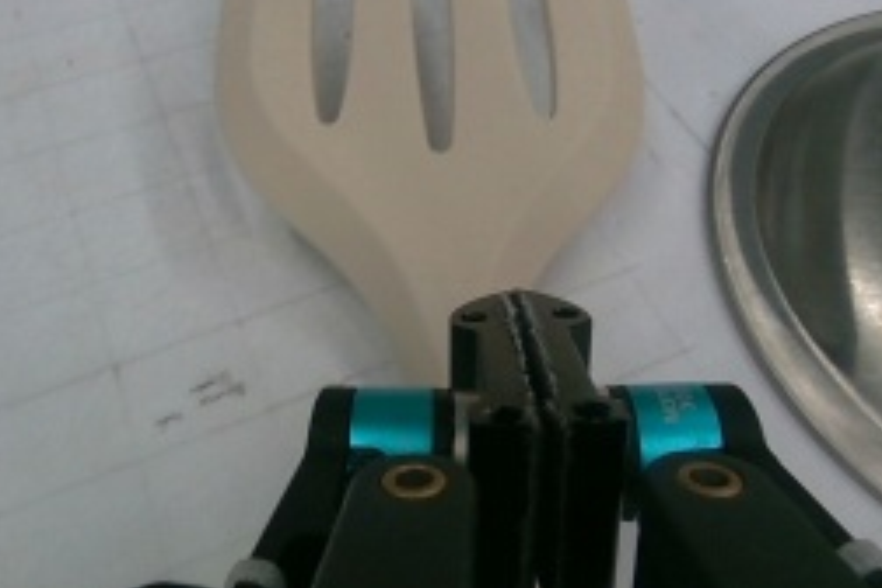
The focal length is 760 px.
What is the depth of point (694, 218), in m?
0.152
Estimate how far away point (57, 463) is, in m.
0.125
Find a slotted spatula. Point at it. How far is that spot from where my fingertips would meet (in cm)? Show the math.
Where the fingertips would meet: pixel (493, 376), depth ~ 11.2 cm
Slotted spatula: pixel (442, 225), depth ~ 12.9 cm
Ahead = object depth - fingertip depth = 12.9 - 11.2 = 1.7 cm
Right of the fingertips ~ -0.7 cm
Down from the fingertips ~ -2.4 cm
Straight-line distance = sqrt(ahead**2 + right**2 + down**2) = sqrt(1.7**2 + (-0.7)**2 + (-2.4)**2) = 3.0 cm
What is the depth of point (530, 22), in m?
0.181
